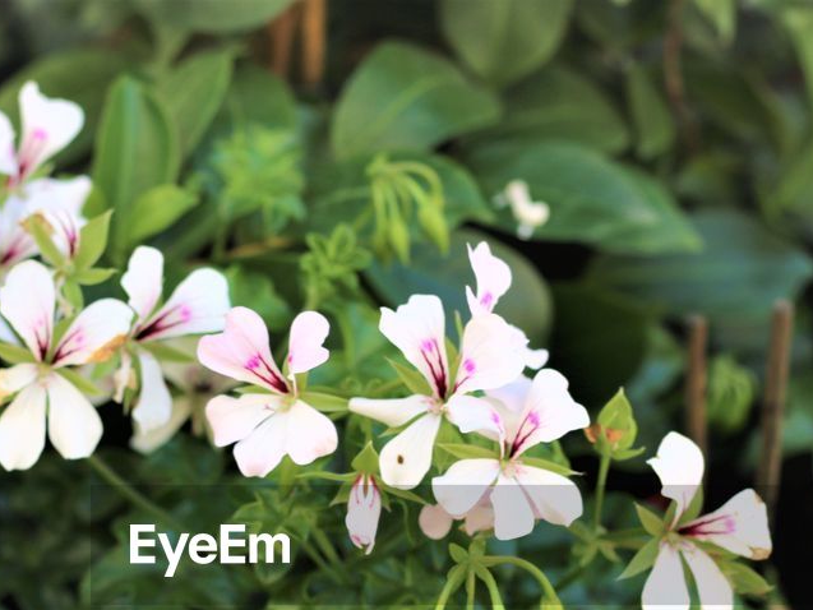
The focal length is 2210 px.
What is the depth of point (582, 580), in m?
0.54
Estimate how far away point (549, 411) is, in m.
0.45
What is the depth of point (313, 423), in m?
0.45
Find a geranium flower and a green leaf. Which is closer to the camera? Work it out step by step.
Geranium flower: pixel (49, 368), depth: about 47.9 cm
Green leaf: pixel (590, 197), depth: about 64.6 cm
Depths: 47.9 < 64.6
Closer: geranium flower
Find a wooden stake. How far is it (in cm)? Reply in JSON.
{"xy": [775, 401], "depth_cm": 59.4}
